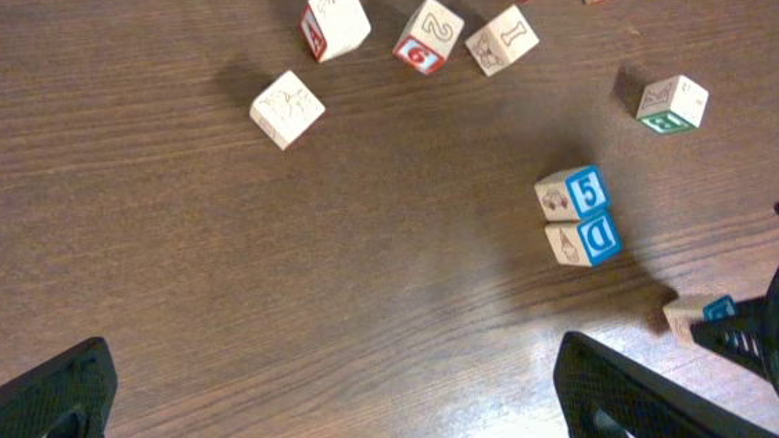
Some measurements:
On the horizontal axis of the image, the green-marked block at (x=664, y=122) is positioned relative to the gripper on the right.
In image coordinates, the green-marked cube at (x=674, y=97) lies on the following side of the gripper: right.
